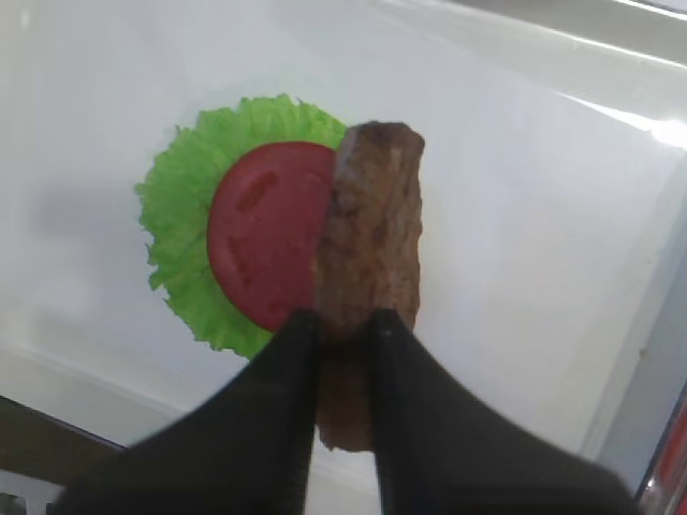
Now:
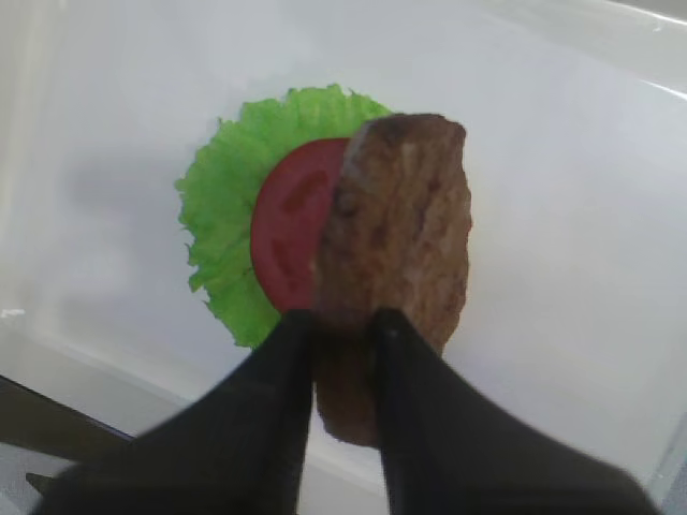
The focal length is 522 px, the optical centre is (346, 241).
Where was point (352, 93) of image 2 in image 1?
[300, 103]
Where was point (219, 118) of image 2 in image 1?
[177, 126]
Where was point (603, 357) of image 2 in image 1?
[531, 339]
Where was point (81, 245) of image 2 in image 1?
[41, 249]
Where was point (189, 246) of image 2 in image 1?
[149, 246]
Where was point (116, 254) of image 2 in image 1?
[77, 258]
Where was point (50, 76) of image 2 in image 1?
[12, 87]
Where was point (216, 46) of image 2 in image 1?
[173, 59]
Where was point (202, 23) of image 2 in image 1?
[159, 37]
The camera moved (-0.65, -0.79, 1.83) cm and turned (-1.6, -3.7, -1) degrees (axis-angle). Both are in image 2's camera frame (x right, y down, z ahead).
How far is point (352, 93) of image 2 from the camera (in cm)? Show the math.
Same point in image 1: (300, 103)
Lens distortion: small
With the camera's turn undone = (300, 103) rotated by (1.6, 3.7, 1) degrees = (336, 87)
Shift in x = 336 - 352 = -16 px
Pixels from centre = 336 - 346 = -10 px
Depth = (focal length * move right - pixels from centre * move ahead) / shift = (522 * (-0.65) - (-10) * 1.83) / (-16) = (-339.3 - (-18.3)) / (-16) = -321 / (-16) = 20.1 cm
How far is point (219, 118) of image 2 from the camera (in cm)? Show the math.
Same point in image 1: (177, 126)
Lens distortion: small
With the camera's turn undone = (177, 126) rotated by (1.6, 3.7, 1) degrees = (215, 110)
Shift in y = 110 - 118 = -8 px, too small to triangulate
Estimated depth: about 23.5 cm
